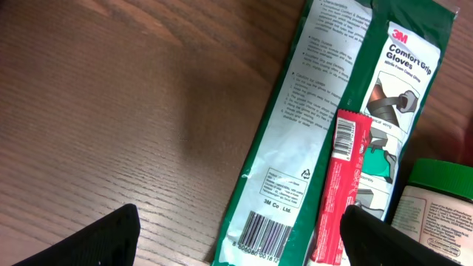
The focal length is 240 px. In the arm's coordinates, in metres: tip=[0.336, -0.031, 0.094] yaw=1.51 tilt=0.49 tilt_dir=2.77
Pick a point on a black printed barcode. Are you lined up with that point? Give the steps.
Black printed barcode: pixel (264, 235)
Spot straight below the gripper: (216, 174)
Offset right in the image ≈ 0.038 m
Offset up in the image ≈ -0.047 m
Image right, in the arm's axes = (cos(yaw), sin(yaw)) = (cos(1.51), sin(1.51)) = (0.061, 0.998)
Image up, in the arm's axes = (-sin(yaw), cos(yaw)) = (-0.998, 0.061)
Move = offset right × image right + offset up × image up = 0.038 × (0.061, 0.998) + (-0.047) × (-0.998, 0.061) = (0.049, 0.035) m
Goal = tip + move = (0.336, -0.031) + (0.049, 0.035) = (0.385, 0.004) m
Distance to move = √(0.049² + 0.035²) = 0.060 m
Lined up (within 0.02 m)? 0.060 ≥ 0.02, so no
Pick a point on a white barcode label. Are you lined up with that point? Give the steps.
White barcode label: pixel (345, 125)
Spot straight below the gripper: (216, 174)
Offset right in the image ≈ 0.103 m
Offset up in the image ≈ 0.041 m
Image right, in the arm's axes = (cos(yaw), sin(yaw)) = (cos(1.51), sin(1.51)) = (0.061, 0.998)
Image up, in the arm's axes = (-sin(yaw), cos(yaw)) = (-0.998, 0.061)
Move = offset right × image right + offset up × image up = 0.103 × (0.061, 0.998) + 0.041 × (-0.998, 0.061) = (-0.035, 0.105) m
Goal = tip + move = (0.336, -0.031) + (-0.035, 0.105) = (0.301, 0.074) m
Distance to move = √((-0.035)² + 0.105²) = 0.111 m
Lined up (within 0.02 m)? 0.111 ≥ 0.02, so no
